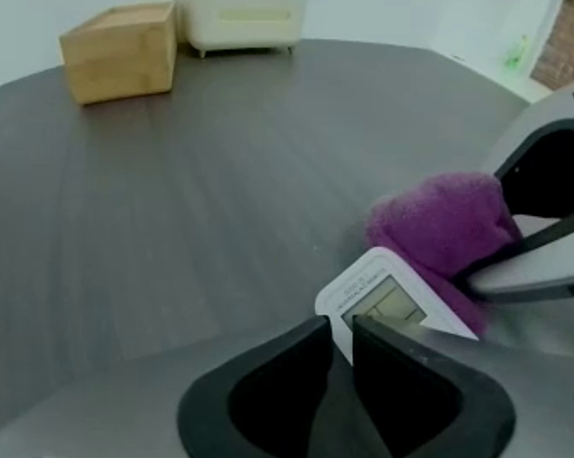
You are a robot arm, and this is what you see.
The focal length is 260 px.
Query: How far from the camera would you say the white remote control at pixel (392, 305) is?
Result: 11.4 cm.
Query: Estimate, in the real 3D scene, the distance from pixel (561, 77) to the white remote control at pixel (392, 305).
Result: 180.1 cm.
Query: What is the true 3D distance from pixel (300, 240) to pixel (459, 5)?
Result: 105.0 cm.
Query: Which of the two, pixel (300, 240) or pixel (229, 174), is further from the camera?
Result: Pixel (229, 174).
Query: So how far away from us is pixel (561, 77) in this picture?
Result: 77.0 cm.
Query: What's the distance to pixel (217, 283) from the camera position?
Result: 14.0 cm.
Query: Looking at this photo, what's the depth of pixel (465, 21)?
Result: 62.2 cm.
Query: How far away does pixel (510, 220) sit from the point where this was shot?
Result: 8.5 cm.
